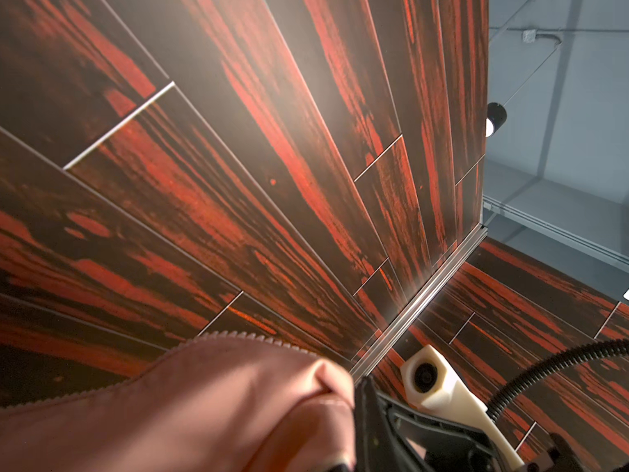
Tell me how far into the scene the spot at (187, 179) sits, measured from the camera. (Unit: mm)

About 308mm

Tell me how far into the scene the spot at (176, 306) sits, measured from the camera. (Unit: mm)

About 371mm

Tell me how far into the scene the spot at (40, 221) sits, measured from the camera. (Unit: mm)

About 266mm

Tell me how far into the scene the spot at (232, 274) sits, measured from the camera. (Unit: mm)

About 392mm

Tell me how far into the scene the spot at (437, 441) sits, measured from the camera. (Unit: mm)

About 115mm

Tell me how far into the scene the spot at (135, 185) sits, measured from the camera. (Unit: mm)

About 287mm

